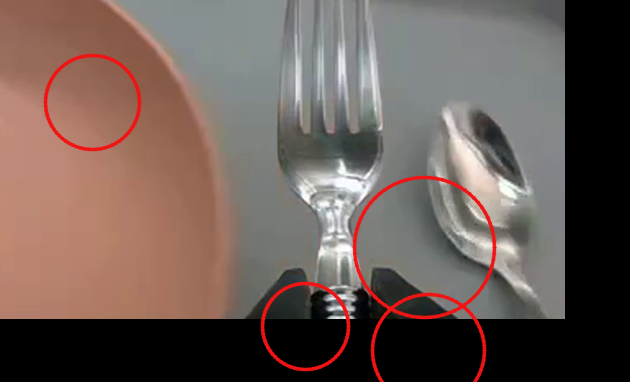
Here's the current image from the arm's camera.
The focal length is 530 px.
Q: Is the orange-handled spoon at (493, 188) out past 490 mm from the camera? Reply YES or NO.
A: NO.
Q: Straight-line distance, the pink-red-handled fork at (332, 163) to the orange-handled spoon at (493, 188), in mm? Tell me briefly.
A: Estimated: 148 mm.
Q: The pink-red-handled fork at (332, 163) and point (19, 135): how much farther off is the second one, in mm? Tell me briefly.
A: Approximately 122 mm.
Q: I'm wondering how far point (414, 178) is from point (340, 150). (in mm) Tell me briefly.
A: Approximately 144 mm.
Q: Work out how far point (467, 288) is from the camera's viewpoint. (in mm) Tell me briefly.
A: About 219 mm.
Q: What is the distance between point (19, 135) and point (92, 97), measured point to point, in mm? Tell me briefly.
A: Looks like 36 mm.
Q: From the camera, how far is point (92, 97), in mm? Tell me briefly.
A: Estimated at 233 mm.
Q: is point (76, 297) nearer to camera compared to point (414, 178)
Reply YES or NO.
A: YES.
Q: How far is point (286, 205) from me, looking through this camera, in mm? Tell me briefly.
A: Roughly 232 mm.
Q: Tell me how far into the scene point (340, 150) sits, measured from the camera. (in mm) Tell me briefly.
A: I'd estimate 114 mm.
